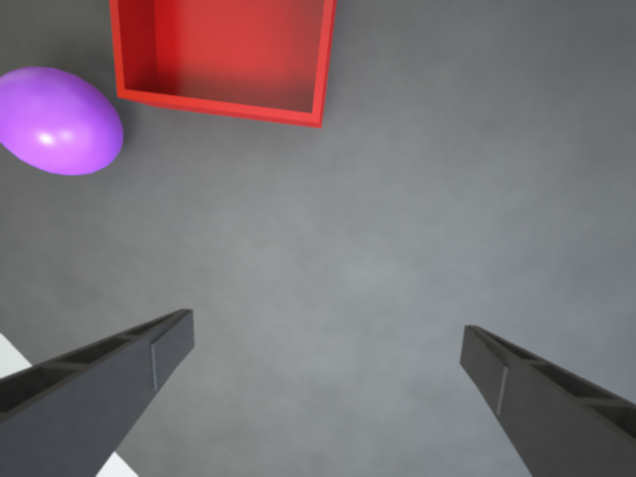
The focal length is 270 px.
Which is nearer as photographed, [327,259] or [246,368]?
[327,259]

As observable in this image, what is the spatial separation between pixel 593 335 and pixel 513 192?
161mm

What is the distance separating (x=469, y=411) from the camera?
0.922 ft

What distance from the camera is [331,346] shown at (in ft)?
0.875

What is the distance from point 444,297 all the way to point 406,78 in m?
0.182

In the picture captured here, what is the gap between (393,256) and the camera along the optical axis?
0.776 ft

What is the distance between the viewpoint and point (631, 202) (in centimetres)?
21.3

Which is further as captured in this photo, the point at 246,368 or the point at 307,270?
the point at 246,368

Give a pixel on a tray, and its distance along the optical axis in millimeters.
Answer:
(226, 57), 196 millimeters

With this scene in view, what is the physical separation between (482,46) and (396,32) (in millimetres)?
60

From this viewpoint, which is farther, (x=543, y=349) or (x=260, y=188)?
(x=543, y=349)

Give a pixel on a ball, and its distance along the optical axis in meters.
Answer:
(58,121), 0.161 meters

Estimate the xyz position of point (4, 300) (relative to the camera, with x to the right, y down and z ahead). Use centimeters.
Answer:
(-31.1, 6.2, 27.2)

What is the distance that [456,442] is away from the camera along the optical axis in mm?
294

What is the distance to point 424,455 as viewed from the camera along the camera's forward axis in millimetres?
302

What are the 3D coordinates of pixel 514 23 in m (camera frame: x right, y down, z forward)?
(0.132, -0.144, 0.184)

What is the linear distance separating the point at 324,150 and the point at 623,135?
218 mm

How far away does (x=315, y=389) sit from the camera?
0.929 feet

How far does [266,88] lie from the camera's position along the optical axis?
0.658 feet
